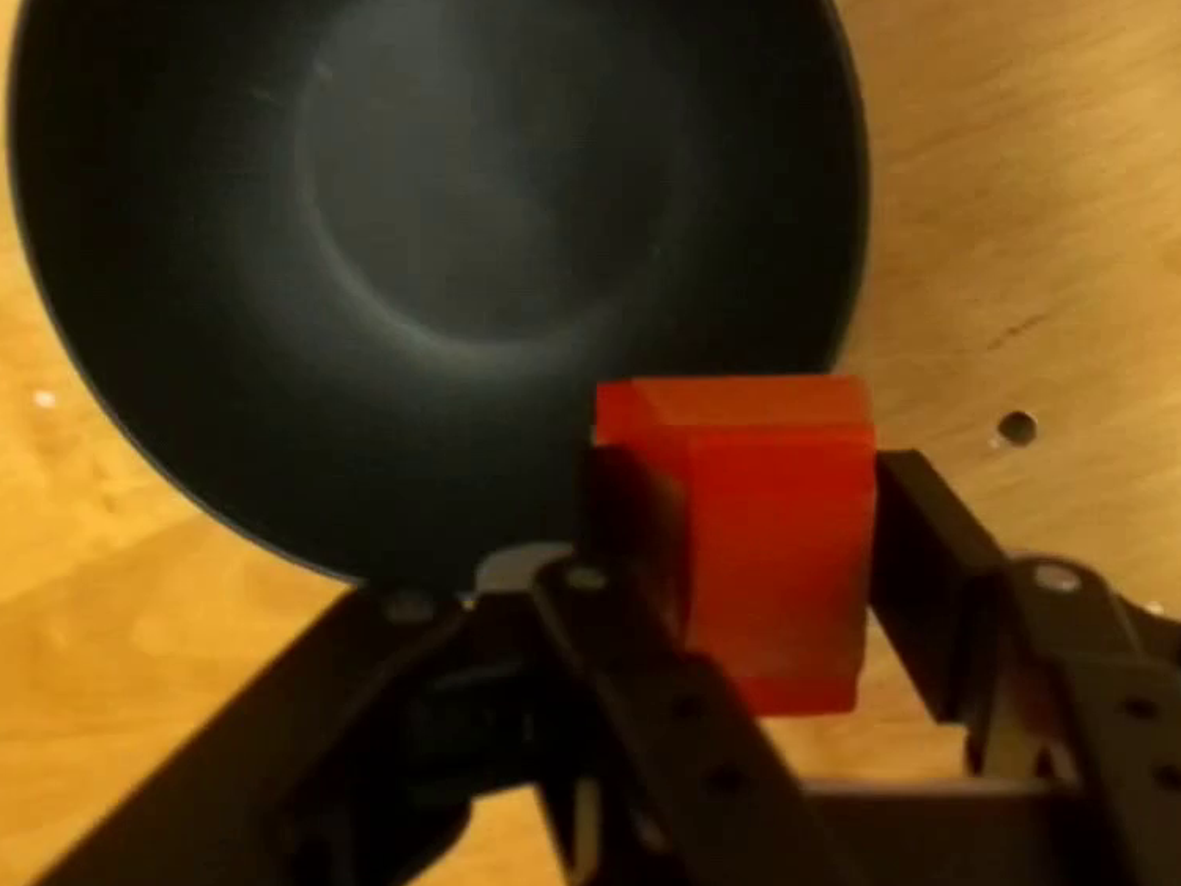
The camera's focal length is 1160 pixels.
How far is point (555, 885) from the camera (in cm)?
37.2
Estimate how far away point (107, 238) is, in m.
0.253
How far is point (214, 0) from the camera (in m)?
0.257
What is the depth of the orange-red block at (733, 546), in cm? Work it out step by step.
Real size ~ 3.3 cm
Endpoints: (603, 546), (873, 546)
Size in pixels = 873 - 603 = 270 px
Distance = focal length * real size / size in pixels = 1160 * 3.3 / 270 = 14.2 cm
